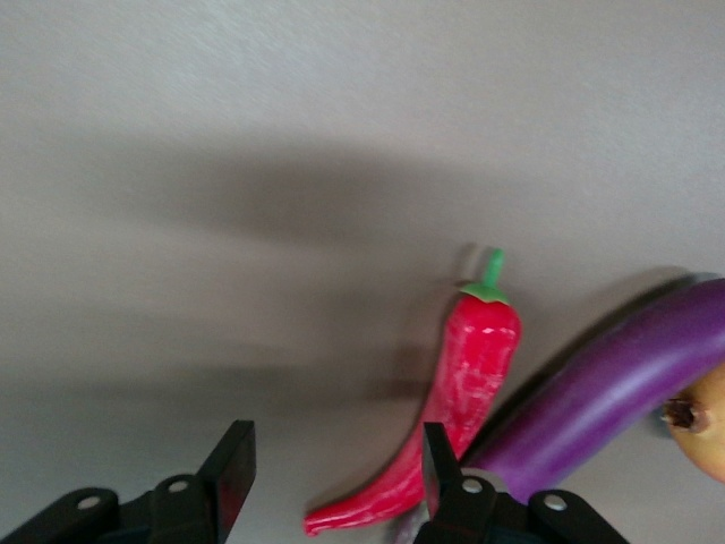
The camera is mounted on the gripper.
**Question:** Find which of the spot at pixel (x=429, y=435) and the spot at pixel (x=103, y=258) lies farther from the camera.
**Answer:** The spot at pixel (x=103, y=258).

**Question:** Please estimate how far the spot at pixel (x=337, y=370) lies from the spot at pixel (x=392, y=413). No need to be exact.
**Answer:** Roughly 4 centimeters.

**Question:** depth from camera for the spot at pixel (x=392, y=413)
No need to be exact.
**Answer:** Roughly 22 centimeters.

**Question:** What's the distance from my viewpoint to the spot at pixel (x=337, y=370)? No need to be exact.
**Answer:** Roughly 20 centimeters.

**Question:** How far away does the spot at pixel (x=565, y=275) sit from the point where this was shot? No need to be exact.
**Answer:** Roughly 21 centimeters.

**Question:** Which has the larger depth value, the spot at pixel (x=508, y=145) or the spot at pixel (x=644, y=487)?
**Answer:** The spot at pixel (x=644, y=487).

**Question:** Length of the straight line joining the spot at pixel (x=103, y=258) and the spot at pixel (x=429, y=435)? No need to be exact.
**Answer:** Roughly 14 centimeters.

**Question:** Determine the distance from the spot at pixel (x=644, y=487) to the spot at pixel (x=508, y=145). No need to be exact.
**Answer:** Roughly 24 centimeters.

